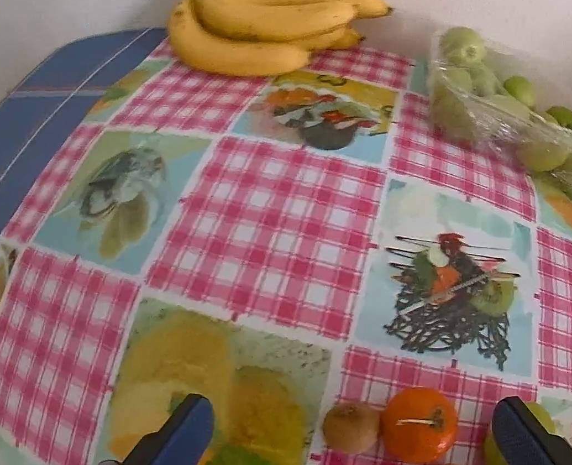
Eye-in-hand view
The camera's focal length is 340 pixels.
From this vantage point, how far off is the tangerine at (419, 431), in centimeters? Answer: 11.6cm
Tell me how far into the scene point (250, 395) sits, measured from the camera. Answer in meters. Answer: 0.155m
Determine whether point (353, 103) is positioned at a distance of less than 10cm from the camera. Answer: no
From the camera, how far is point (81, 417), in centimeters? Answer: 14.7cm
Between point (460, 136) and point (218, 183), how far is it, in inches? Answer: 7.5in
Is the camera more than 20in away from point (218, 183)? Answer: no
